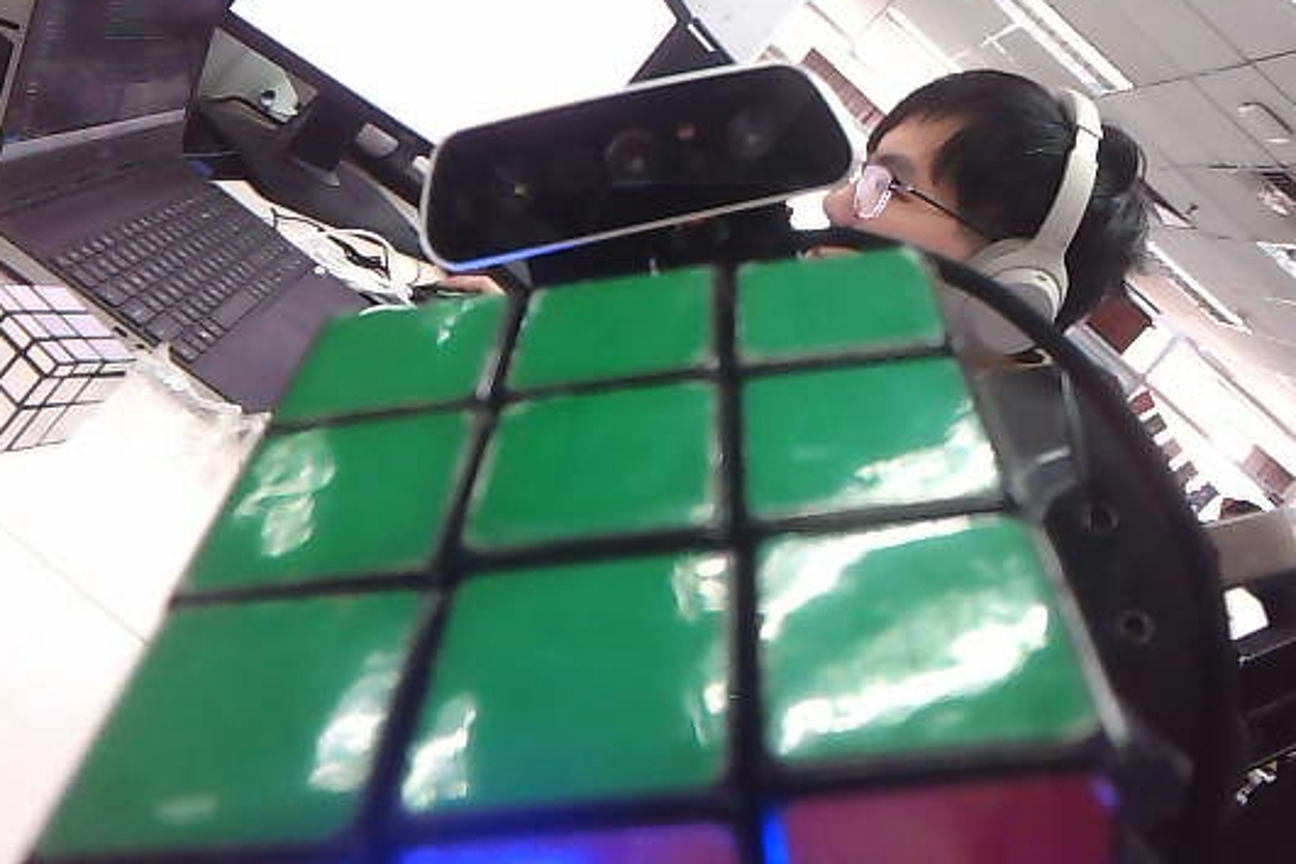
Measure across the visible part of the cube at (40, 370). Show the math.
Physical span ~ 7.6 cm
Endpoints: (40, 286), (40, 442)
Span in pixels = 442 - 286 = 156 px
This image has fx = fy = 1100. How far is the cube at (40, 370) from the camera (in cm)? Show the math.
Distance = focal length * physical span / span in pixels = 1100 * 7.6 / 156 = 53.6 cm
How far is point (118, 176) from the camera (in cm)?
84.4
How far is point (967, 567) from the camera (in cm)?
6.8
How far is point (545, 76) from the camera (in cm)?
136.3
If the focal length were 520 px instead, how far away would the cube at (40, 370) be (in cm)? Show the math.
Distance = focal length * physical span / span in pixels = 520 * 7.6 / 156 = 25.3 cm
